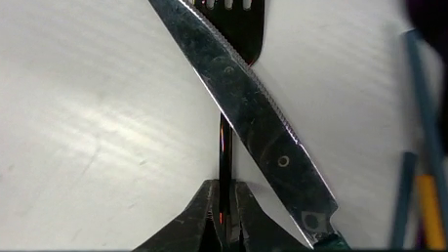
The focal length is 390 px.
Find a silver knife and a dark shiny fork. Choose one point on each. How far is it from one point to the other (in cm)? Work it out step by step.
Silver knife: at (269, 139), depth ≈ 13.1 cm
Dark shiny fork: at (239, 23), depth ≈ 12.5 cm
Gap across the image ≈ 3.9 cm
Depth gap = 13.1 − 12.5 = 0.6 cm
Distance = √(gap across the image² + depth gap²) = √(3.9² + 0.6²) = 3.9 cm
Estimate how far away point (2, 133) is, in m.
0.15
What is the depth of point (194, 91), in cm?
13.9
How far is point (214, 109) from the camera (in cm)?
14.0
